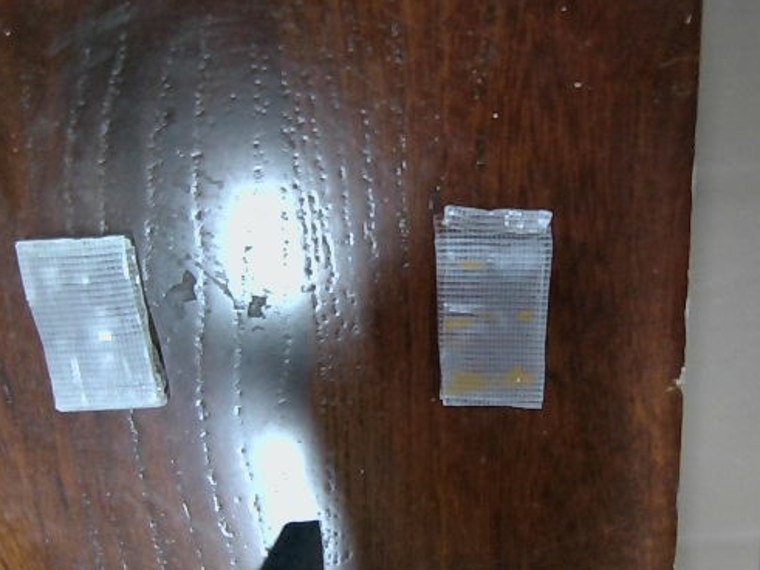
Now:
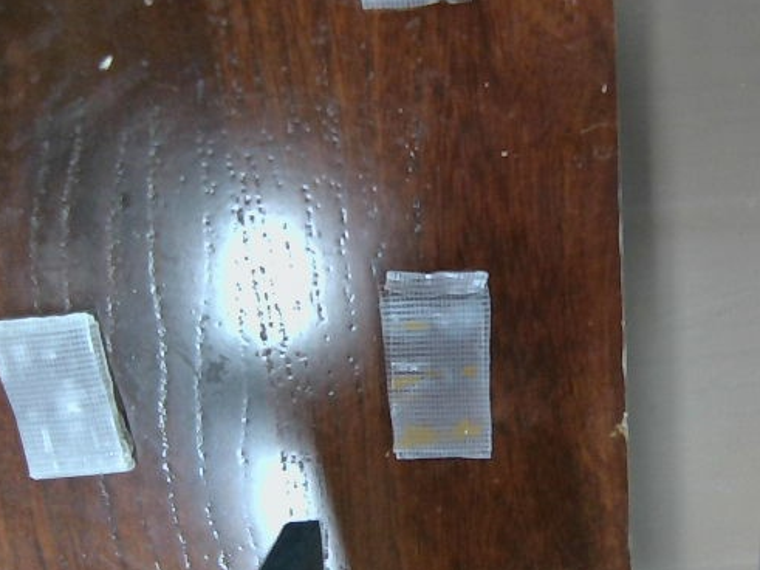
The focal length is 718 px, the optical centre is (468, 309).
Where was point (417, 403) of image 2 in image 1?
[468, 348]
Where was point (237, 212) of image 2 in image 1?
[289, 136]
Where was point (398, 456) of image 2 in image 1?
[445, 402]
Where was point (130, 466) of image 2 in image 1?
[163, 402]
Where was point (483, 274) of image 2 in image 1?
[547, 214]
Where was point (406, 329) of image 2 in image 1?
[462, 268]
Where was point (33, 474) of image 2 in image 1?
[58, 406]
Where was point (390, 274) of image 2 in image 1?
[449, 209]
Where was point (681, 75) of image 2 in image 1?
[727, 32]
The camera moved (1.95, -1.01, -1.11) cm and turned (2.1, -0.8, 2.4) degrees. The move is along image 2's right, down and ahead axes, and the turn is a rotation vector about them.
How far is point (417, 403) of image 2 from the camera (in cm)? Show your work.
Match in image 1: (468, 348)
Lens distortion: small
Corrected for the turn = (468, 348) rotated by (-2.1, 0.8, -2.4) degrees = (480, 374)
Shift in x = 480 - 417 = 63 px
Pixels from centre = 480 - 468 = 12 px
Depth = (focal length × move right - pixels from centre × move ahead) / shift = (718 × 1.95 - 12 × (-1.11)) / 63 = (1400.1 - (-13.32)) / 63 = 1413.42 / 63 = 22.4 cm
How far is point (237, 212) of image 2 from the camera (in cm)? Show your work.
Match in image 1: (289, 136)
Lens distortion: small
Corrected for the turn = (289, 136) rotated by (-2.1, 0.8, -2.4) degrees = (295, 171)
Shift in x = 295 - 237 = 58 px
Pixels from centre = 295 - 468 = -173 px
Depth = (focal length × move right - pixels from centre × move ahead) / shift = (718 × 1.95 - (-173) × (-1.11)) / 58 = (1400.1 - 192.03) / 58 = 1208.07 / 58 = 20.8 cm
